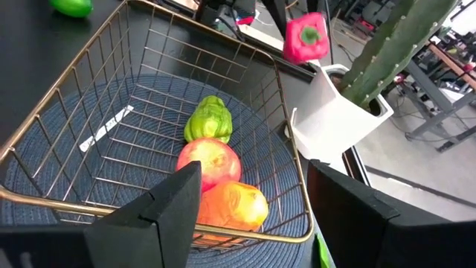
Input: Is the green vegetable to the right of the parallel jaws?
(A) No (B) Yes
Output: (A)
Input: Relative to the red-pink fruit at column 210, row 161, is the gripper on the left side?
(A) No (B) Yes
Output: (A)
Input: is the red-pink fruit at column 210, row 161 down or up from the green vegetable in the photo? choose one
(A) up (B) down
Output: (B)
